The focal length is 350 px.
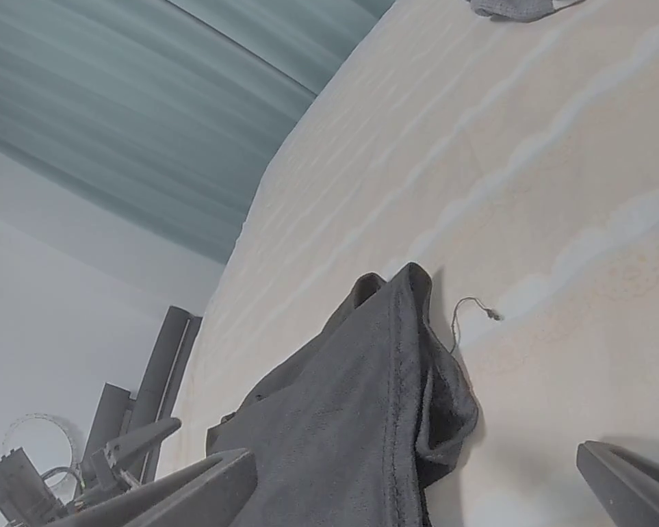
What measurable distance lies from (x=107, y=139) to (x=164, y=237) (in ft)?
2.721

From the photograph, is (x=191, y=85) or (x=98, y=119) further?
(x=98, y=119)

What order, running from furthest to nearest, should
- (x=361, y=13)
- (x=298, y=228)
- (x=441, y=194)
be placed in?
(x=361, y=13) → (x=298, y=228) → (x=441, y=194)

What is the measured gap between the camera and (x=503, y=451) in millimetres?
105

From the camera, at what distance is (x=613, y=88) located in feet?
0.392

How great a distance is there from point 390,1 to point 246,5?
1.852ft

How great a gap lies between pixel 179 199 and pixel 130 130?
52.3cm

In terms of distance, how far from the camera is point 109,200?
2.318 meters

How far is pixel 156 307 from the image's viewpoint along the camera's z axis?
2.437 m

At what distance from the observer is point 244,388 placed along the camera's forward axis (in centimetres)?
41.0

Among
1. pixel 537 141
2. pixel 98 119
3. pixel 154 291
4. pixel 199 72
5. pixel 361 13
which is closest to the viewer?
pixel 537 141

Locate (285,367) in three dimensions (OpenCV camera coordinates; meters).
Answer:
(-0.037, 0.083, 0.284)

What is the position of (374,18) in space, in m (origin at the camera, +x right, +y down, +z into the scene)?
(0.135, -0.942, 1.208)

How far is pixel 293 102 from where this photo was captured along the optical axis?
156.1cm

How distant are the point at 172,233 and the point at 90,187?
0.655 meters

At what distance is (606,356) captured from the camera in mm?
86

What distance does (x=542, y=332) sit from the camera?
0.366ft

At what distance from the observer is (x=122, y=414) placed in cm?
195.4

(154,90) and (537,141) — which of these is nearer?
(537,141)

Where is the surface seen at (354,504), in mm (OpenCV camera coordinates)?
(7, 105, 137)

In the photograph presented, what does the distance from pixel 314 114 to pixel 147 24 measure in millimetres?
1046

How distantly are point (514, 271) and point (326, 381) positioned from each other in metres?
0.118

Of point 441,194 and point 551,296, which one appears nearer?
point 551,296
